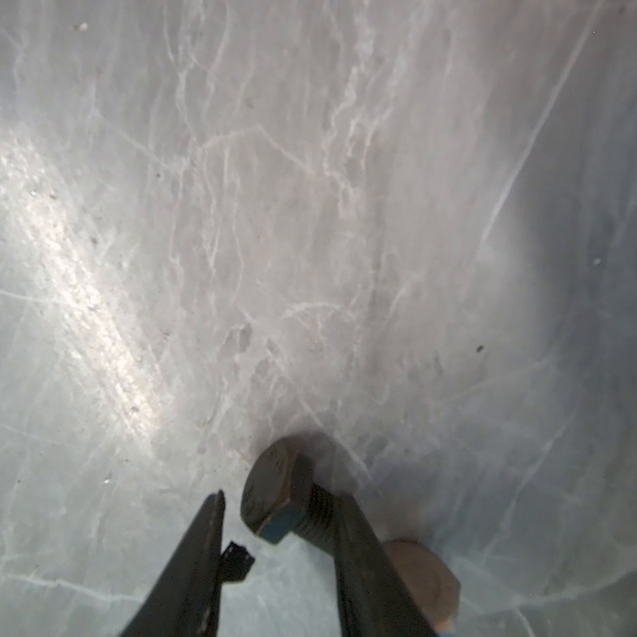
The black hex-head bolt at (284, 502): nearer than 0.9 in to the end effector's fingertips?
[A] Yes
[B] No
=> A
